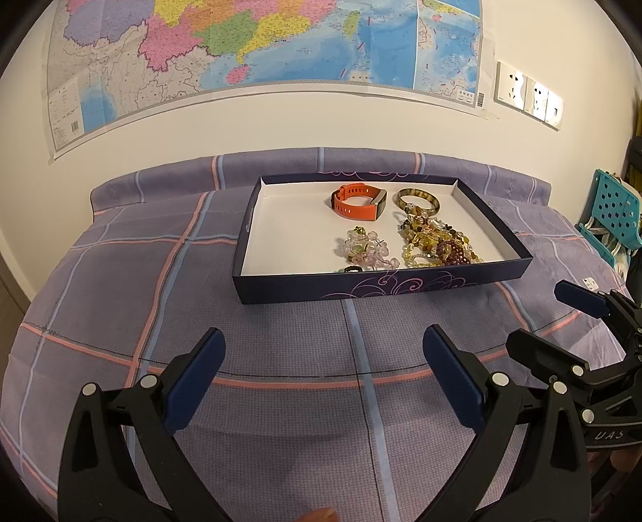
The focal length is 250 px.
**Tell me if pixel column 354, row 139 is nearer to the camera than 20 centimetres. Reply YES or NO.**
NO.

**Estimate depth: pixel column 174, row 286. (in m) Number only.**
0.197

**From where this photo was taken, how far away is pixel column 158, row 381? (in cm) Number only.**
6.0

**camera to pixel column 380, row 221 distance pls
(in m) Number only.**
0.280

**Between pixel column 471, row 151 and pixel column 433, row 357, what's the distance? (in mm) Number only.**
448

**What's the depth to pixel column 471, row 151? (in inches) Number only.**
14.9

